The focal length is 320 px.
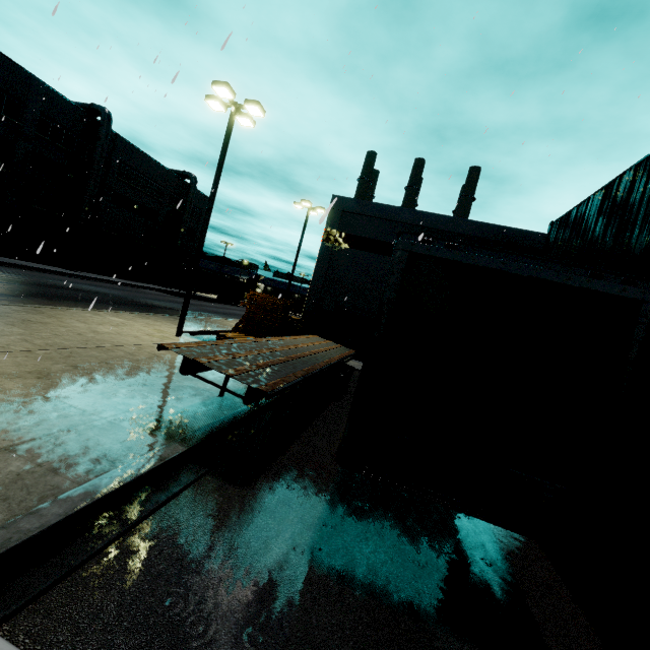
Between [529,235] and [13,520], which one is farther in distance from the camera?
[529,235]

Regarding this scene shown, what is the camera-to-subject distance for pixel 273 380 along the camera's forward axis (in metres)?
5.73

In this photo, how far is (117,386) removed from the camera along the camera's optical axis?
272 inches

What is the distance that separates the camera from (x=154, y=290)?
125 feet

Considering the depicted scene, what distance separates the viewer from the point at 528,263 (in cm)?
348

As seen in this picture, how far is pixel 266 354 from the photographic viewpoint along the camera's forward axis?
7.52 metres

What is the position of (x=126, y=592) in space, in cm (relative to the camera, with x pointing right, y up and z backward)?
(-182, -245, -298)

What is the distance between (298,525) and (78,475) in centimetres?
283

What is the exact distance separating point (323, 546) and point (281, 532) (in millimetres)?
570

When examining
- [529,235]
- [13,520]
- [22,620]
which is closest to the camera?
[22,620]

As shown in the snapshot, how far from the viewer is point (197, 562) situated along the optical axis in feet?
11.5

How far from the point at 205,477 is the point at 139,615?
222 cm

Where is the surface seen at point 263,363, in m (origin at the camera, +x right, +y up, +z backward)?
(-1.25, -0.77, -6.61)

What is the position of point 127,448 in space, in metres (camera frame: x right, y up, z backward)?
(-2.90, -1.81, -4.77)

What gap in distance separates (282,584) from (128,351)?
8.43 metres

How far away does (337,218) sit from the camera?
2342 cm

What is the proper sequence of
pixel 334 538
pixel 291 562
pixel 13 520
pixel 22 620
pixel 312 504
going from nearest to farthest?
pixel 22 620 < pixel 13 520 < pixel 291 562 < pixel 334 538 < pixel 312 504

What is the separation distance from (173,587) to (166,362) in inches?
292

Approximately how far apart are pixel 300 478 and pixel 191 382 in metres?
4.26

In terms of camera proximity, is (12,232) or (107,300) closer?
(107,300)

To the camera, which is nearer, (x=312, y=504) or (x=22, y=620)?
(x=22, y=620)

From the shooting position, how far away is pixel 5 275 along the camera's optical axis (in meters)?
19.5

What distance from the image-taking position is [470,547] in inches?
198
